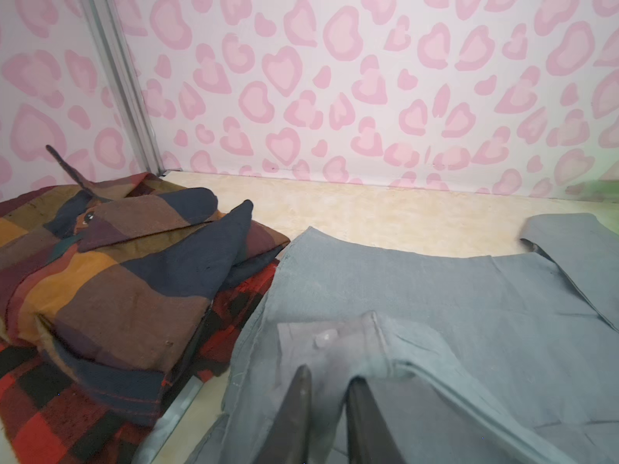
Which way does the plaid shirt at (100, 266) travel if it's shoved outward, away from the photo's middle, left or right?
left

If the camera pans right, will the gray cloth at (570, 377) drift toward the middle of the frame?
yes

